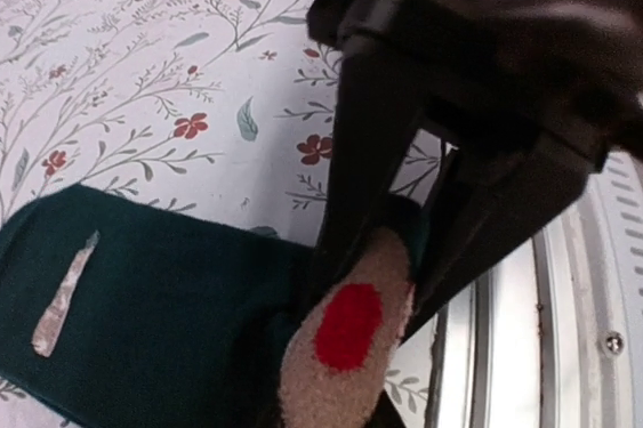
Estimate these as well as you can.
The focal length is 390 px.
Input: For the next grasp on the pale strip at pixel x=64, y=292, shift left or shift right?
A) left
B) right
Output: A) left
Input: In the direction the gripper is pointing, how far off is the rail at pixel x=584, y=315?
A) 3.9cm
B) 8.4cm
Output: A) 3.9cm
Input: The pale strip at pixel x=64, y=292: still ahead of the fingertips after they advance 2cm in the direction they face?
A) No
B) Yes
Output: B) Yes
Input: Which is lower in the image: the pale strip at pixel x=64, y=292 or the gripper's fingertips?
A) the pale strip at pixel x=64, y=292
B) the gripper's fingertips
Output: B) the gripper's fingertips
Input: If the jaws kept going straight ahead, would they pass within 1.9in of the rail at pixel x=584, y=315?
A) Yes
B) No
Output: B) No
